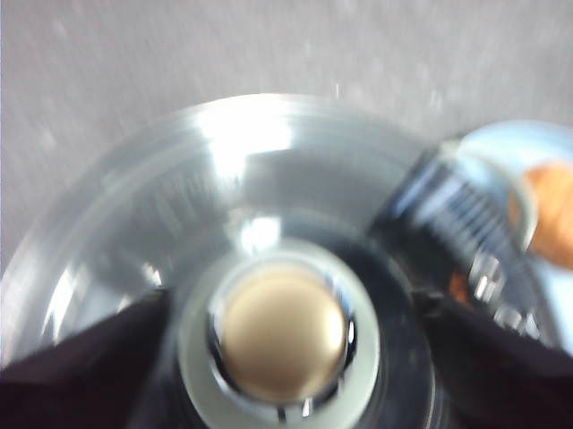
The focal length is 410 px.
### Need depth of point (51,284) from the camera. Answer in centimeters. Roughly is fine.
18 cm

### Does the camera see point (56,45) from a shorter distance than point (51,354)?
no

### I'm trying to tell which is farther from the camera, point (255,191) or point (72,202).
point (255,191)

### Point (168,250) is less than 10 cm from camera, true?
no

### Please report the distance between the lens and point (132,31). Answer in centimeters. Roughly is fine.
41 cm

### Point (255,191) is how far from point (132,31), in centimeters? Roughly is fine.
28 cm

### How far would I have to move to get from point (51,284) to point (56,45) in a straight line, in centimeters? Roughly is fine.
32 cm

